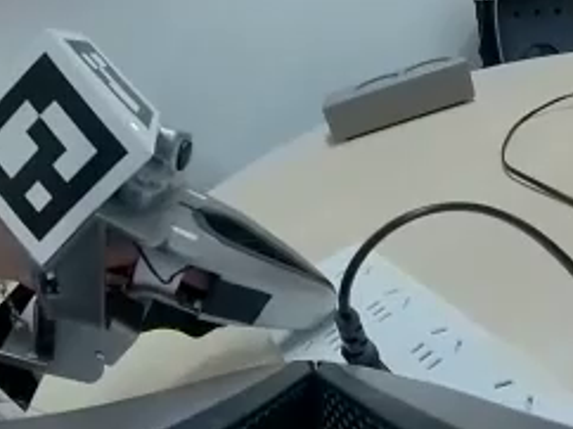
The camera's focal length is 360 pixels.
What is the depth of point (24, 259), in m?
0.13
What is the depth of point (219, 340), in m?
0.24
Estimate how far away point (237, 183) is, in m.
0.55
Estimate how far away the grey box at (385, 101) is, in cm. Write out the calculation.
Real size ≈ 22.2 cm
Endpoints: (328, 120), (470, 74)
Size in pixels = √((470 − 328)² + (120 − 74)²) = 149 px
Distance from the camera = focal length × real size / size in pixels = 360 × 22.2 / 149 = 53.6 cm
